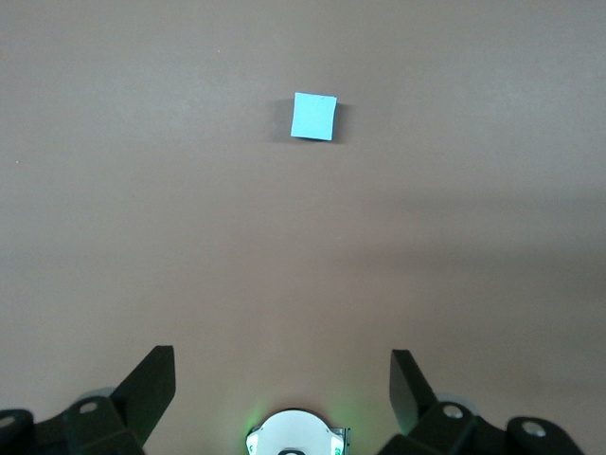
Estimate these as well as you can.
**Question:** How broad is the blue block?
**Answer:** 5.8 centimetres

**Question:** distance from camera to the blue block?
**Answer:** 51.8 centimetres

